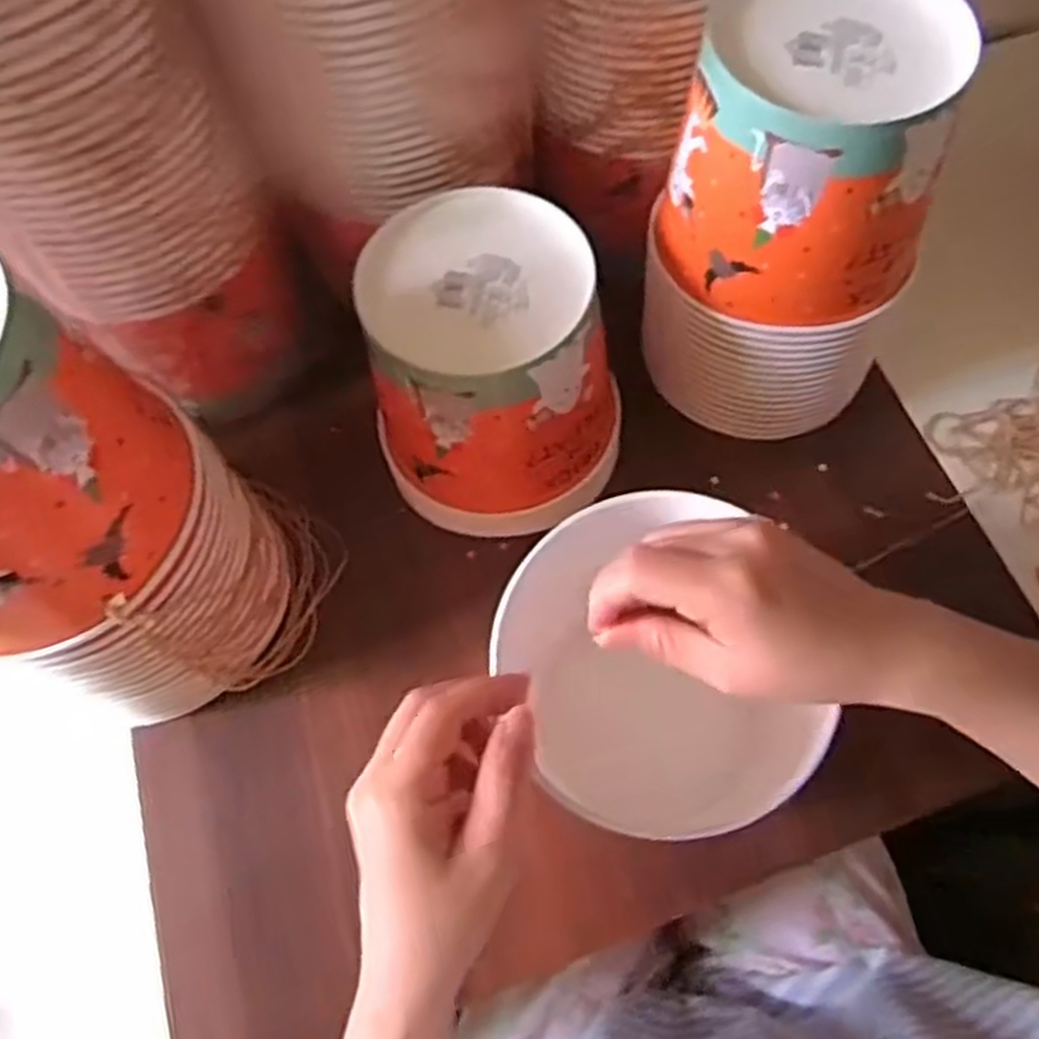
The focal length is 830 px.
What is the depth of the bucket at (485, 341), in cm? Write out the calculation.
Edge pixels: (485, 186), (485, 538)
Physical span ~ 21.4 cm
Span in pixels = 538 - 186 = 352 px
Depth = focal length * physical span / span in pixels = 830 * 21.4 / 352 = 50.5 cm
